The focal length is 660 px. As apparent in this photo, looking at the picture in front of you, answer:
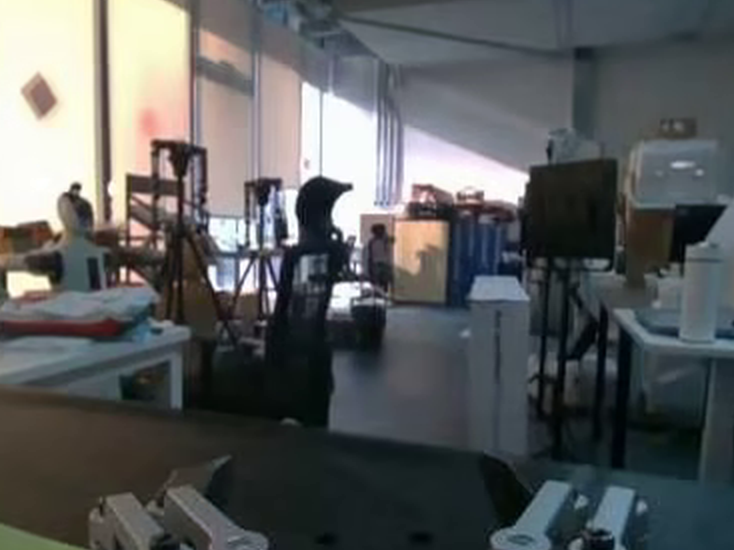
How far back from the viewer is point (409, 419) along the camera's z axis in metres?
3.45

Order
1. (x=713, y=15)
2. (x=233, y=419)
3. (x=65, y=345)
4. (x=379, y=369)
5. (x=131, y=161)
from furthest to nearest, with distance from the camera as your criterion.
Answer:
(x=713, y=15), (x=131, y=161), (x=379, y=369), (x=65, y=345), (x=233, y=419)

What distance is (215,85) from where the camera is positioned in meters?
6.82

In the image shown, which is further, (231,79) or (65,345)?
(231,79)

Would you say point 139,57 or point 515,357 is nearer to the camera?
point 515,357

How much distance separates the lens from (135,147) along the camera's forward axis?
18.747 feet

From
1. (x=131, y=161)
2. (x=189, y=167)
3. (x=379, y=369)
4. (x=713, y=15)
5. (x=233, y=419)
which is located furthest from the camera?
(x=713, y=15)

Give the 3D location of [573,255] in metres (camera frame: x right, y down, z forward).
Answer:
(0.686, -0.064, 2.262)

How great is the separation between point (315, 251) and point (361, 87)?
617.2cm

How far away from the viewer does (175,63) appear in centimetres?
621.3

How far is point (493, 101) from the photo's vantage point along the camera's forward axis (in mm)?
8008

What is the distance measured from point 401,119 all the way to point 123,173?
3.81 meters

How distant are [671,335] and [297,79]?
7058mm

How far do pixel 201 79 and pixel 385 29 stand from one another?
2.18 metres

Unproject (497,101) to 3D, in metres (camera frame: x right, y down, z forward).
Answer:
(1.510, -2.035, 7.993)

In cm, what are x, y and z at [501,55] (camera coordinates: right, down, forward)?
(155.0, -256.5, 798.4)

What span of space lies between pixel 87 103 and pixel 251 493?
531.4cm

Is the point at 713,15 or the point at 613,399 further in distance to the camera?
the point at 713,15

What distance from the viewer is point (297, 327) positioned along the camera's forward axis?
2.20m

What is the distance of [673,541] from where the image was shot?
510 millimetres

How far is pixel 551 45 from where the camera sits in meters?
7.85

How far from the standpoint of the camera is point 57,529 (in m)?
0.48

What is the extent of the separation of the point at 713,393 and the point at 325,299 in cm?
129.3
